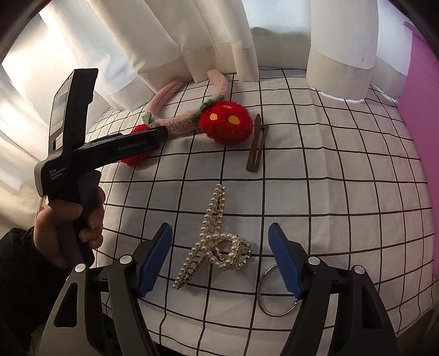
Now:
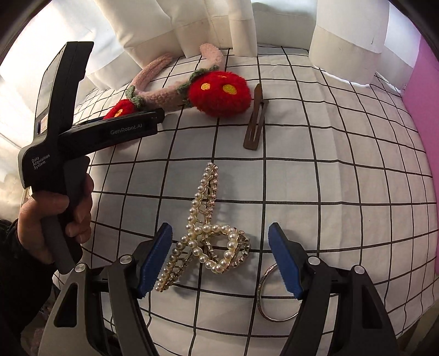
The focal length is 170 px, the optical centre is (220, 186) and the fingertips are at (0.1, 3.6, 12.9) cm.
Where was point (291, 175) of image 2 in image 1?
[286, 192]
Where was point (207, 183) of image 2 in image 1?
[217, 200]
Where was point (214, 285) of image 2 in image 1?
[221, 284]
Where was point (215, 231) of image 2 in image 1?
[222, 238]
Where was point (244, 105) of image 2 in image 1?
[246, 133]
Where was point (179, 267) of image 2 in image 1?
[193, 268]
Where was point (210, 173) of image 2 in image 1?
[219, 192]
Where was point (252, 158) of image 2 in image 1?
[253, 179]
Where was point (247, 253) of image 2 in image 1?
[249, 257]
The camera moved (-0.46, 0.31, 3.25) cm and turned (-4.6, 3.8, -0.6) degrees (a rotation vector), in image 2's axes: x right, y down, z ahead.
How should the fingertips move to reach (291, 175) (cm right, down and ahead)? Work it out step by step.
Same point in image 1: (286, 192)
Lens distortion: small
Corrected for the turn = (286, 192) rotated by (4.6, -3.8, 0.6) degrees = (273, 179)
Disparity in x = 273 − 291 = -18 px
Pixels from centre = 273 − 220 = 53 px
Depth = (focal length × move right − pixels from centre × move ahead) / disparity = (170 × (-0.46) − 53 × 3.25) / (-18) = (-78.2 − 172.25) / (-18) = -250.45 / (-18) = 13.9 cm
Right of the camera ≈ 6.2 cm
Down from the camera ≈ -1.0 cm
Offset = (right, down, depth) − fingertips = (6.2, -1.0, 13.9) − (0.1, 3.6, 12.9) = (6.1, -4.6, 1.0) cm
If I closed now, would that point be between the fingertips? no
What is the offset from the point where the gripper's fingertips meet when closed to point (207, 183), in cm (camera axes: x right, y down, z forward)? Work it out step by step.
Same point in image 1: (217, 200)
Lens distortion: small
Corrected for the turn = (217, 200) rotated by (4.6, -3.8, 0.6) degrees = (206, 186)
Disparity in y = 186 − 183 = 3 px, too small to triangulate
Depth ≈ 13.2 cm
Right of the camera = (x − centre x) × depth / focal length = (207 − 220) × 13.2 / 170 = -1.0 cm
Down from the camera = (y − centre y) × depth / focal length = (183 − 186) × 13.2 / 170 = -0.2 cm
Offset = (right, down, depth) − fingertips = (-1.0, -0.2, 13.2) − (0.1, 3.6, 12.9) = (-1.1, -3.8, 0.3) cm
If I closed now, would that point be between the fingertips? no
